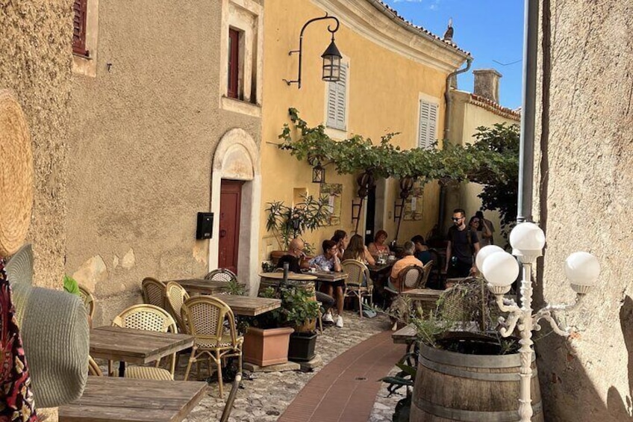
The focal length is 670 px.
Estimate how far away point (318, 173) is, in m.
11.65
